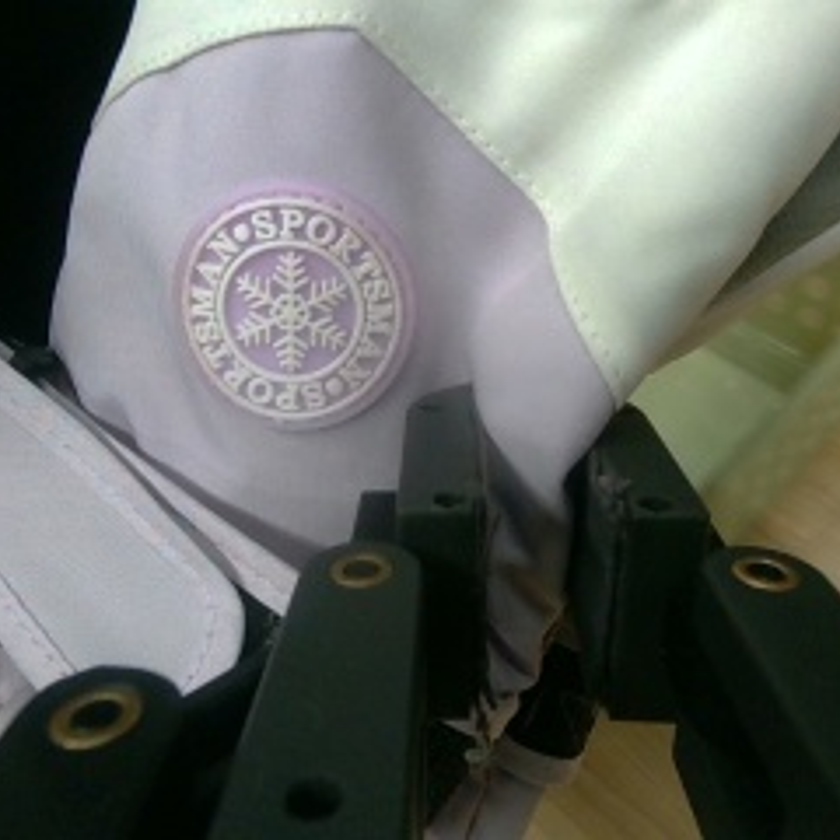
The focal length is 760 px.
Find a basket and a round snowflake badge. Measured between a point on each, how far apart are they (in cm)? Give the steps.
Basket: pixel (747, 376), depth ≈ 30.0 cm
Round snowflake badge: pixel (292, 271), depth ≈ 8.4 cm
Gap across the image ≈ 13.7 cm
Depth gap = 30.0 − 8.4 = 21.6 cm
Distance = √(gap across the image² + depth gap²) = √(13.7² + 21.6²) = 25.6 cm
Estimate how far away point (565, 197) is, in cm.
8.3
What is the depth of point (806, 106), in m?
0.076
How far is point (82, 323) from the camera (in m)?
0.096
